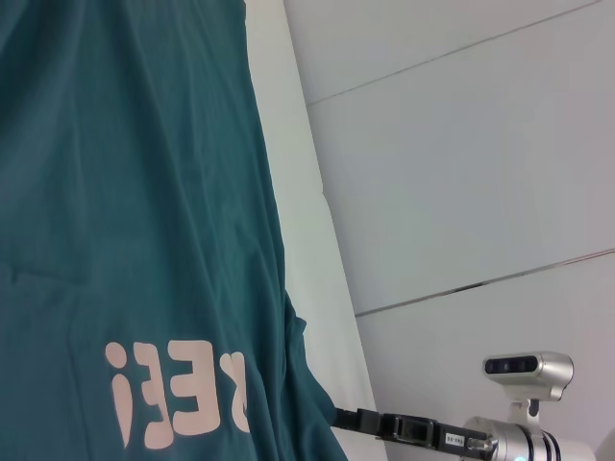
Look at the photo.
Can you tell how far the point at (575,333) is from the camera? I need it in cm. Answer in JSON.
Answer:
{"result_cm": 83.7}
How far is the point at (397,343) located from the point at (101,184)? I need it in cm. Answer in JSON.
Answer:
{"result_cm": 67.2}
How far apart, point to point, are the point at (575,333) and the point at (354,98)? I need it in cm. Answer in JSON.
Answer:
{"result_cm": 50.9}
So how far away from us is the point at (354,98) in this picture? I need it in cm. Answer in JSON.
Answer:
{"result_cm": 101.0}
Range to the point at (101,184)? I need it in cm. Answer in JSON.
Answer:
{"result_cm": 32.0}
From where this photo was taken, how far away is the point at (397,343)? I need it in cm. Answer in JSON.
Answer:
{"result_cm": 90.9}
